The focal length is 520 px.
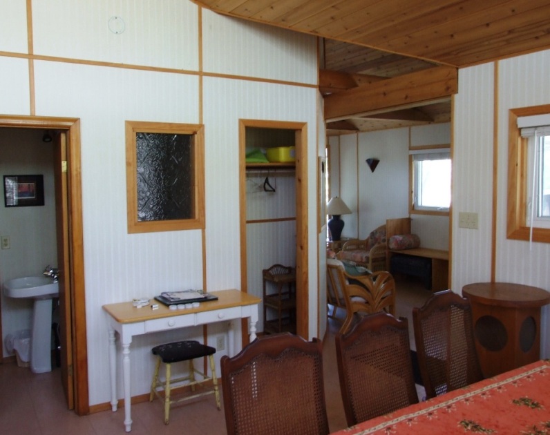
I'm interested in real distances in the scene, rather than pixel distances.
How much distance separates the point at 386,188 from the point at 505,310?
5.16 m

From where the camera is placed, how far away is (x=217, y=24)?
3.86 metres

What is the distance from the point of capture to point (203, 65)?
3.83 metres

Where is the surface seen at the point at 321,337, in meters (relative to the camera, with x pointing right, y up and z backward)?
(0.43, -1.09, -4.78)

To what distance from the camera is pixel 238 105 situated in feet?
13.2

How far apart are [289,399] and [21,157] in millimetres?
3725

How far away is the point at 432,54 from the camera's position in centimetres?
349

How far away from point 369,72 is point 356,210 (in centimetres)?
289

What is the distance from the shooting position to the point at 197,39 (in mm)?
3781

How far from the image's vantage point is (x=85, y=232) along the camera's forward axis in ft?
11.4

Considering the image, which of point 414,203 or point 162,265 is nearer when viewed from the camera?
point 162,265

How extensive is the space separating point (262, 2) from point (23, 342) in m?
3.40

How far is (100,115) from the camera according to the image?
348cm

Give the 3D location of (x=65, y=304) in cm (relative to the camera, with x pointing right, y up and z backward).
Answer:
(-143, -60, -359)

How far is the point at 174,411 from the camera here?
358cm

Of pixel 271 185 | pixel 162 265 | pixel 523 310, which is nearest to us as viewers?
pixel 523 310

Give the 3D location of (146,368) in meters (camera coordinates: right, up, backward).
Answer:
(-0.92, -1.08, -3.74)

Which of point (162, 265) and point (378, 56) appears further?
point (378, 56)

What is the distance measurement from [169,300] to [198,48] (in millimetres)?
1811

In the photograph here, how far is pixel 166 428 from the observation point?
334 cm

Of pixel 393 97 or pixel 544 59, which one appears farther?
pixel 393 97

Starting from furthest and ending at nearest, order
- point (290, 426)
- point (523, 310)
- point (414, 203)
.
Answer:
point (414, 203)
point (523, 310)
point (290, 426)

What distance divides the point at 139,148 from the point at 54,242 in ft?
5.42
